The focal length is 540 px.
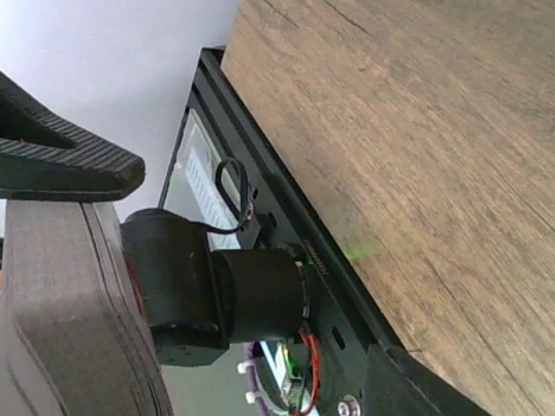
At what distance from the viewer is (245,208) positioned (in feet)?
1.43

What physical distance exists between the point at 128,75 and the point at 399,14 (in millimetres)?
344

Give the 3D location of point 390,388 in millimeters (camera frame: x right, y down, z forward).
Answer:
(17, 27, 85)

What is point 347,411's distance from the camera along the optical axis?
329 mm

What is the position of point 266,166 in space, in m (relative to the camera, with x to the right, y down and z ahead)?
(-0.010, -0.034, 0.447)

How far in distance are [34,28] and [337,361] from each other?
40.8 centimetres

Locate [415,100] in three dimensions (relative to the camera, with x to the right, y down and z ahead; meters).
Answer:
(0.073, -0.058, 0.301)

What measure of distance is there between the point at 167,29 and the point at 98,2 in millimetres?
77

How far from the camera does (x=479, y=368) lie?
0.27 meters

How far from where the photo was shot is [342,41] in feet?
1.17

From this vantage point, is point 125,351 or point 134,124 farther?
point 134,124

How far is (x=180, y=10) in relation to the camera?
539 mm

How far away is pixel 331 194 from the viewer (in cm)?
36.7

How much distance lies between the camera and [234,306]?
338mm

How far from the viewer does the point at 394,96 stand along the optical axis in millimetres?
315

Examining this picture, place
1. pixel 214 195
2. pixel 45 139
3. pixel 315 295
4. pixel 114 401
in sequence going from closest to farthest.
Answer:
1. pixel 114 401
2. pixel 45 139
3. pixel 315 295
4. pixel 214 195

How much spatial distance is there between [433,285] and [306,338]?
4.14 inches

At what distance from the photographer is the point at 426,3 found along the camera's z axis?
11.57 inches

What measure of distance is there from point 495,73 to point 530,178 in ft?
0.17

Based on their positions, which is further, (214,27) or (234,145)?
(214,27)

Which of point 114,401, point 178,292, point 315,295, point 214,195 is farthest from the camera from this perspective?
point 214,195

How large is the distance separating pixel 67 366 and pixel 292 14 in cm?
38.1

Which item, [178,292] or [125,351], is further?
[178,292]
